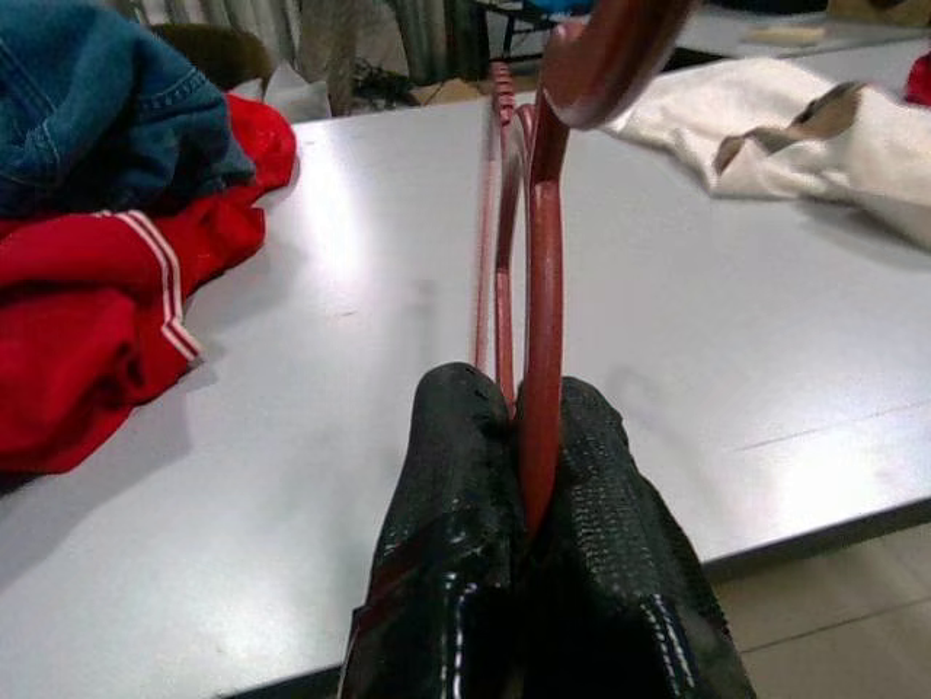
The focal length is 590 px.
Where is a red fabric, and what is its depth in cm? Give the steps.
Position in the image: (95, 284)
Edges: (74, 215), (194, 357)
Size in pixels = √((194 - 74)² + (357 - 215)²) = 186 px
Real size ≈ 9.0 cm
Depth = focal length × real size / size in pixels = 590 × 9.0 / 186 = 28.5 cm
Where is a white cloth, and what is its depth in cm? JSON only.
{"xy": [874, 166], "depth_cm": 39.1}
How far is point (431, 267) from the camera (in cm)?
38.6
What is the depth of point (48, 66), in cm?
32.8
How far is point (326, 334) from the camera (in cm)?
32.7
